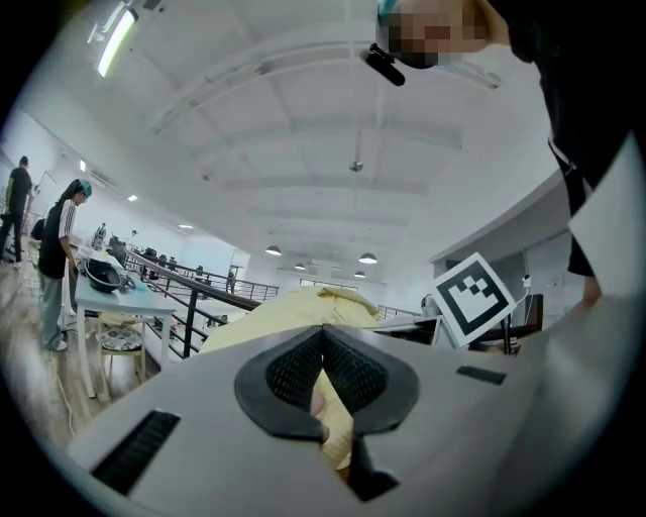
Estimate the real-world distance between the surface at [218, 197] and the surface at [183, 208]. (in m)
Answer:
1.11 m
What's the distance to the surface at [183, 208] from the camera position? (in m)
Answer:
2.93 m
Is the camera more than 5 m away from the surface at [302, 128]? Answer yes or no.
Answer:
No
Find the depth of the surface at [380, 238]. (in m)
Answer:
5.43 m
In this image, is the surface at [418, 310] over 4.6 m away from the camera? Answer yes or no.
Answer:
No
